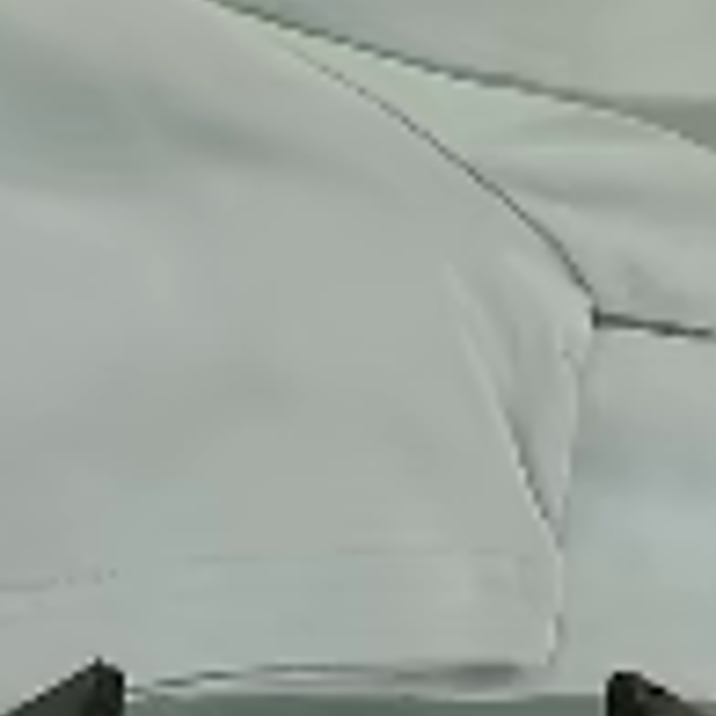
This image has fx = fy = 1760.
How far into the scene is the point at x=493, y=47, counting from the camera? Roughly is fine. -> 38 centimeters
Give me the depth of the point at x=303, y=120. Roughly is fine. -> 36 centimeters
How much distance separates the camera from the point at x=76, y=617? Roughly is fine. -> 33 centimeters
